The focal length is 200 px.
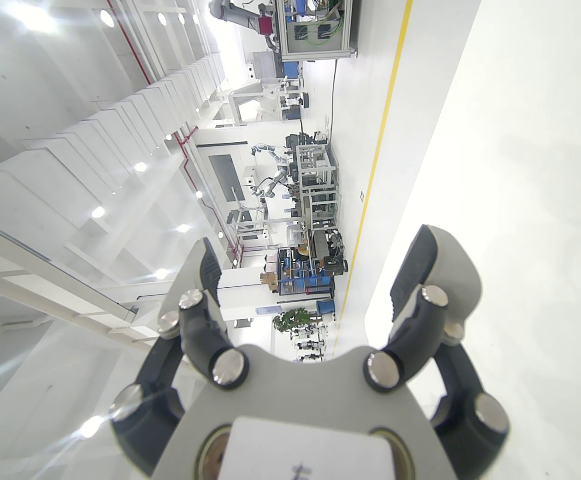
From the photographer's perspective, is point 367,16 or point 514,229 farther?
point 367,16

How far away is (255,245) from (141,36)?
19.237 ft

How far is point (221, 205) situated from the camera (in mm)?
7409

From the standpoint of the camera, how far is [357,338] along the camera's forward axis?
3640 mm

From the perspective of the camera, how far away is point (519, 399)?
0.212m

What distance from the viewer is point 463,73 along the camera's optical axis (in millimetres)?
244

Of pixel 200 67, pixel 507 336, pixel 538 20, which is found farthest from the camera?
pixel 200 67

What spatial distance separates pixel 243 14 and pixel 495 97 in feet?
11.621

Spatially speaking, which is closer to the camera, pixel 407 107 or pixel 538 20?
pixel 538 20

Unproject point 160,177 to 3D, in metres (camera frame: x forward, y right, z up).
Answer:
(4.986, -3.648, 1.148)

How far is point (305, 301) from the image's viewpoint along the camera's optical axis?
5941 mm

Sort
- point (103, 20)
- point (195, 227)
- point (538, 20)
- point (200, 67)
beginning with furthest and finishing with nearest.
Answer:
1. point (195, 227)
2. point (200, 67)
3. point (103, 20)
4. point (538, 20)

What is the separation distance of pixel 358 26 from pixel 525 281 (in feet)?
10.611

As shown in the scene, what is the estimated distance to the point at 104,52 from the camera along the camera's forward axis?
4027mm

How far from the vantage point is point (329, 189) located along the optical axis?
14.422 ft

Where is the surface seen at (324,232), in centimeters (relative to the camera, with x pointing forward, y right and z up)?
(485.4, 40.2, -18.2)

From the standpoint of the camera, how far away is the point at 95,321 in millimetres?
4451

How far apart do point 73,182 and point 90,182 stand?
0.671ft

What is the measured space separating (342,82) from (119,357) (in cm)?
742.3

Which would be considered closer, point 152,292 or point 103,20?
point 103,20

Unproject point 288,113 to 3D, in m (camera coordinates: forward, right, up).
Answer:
(6.280, -0.593, 3.459)

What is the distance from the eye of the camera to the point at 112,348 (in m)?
4.621

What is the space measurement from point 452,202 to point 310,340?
7527 mm
